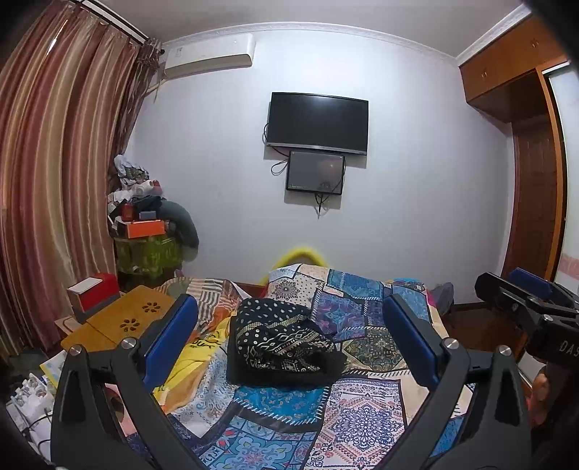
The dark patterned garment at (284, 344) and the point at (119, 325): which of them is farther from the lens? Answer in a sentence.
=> When the dark patterned garment at (284, 344) and the point at (119, 325) are compared by camera distance, the farther is the point at (119, 325).
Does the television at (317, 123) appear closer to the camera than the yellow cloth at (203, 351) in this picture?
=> No
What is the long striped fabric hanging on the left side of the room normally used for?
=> It is a curtain, normally used to cover a window or opening for privacy and to block light.
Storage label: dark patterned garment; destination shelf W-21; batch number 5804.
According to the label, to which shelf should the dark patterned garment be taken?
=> Shelf W-21
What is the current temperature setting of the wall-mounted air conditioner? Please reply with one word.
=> Unknown
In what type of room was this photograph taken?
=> A bedroom
